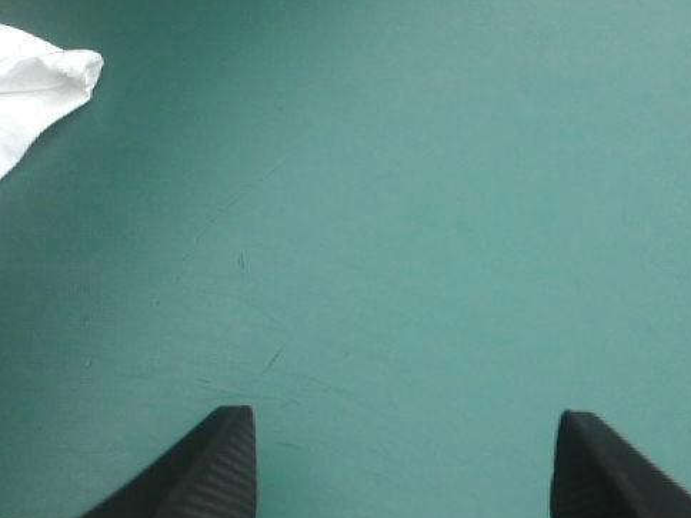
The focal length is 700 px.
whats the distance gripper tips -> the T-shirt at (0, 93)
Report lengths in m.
About 0.340 m
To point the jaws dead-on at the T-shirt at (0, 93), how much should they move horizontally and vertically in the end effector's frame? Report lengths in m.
Left 0.205 m and up 0.031 m
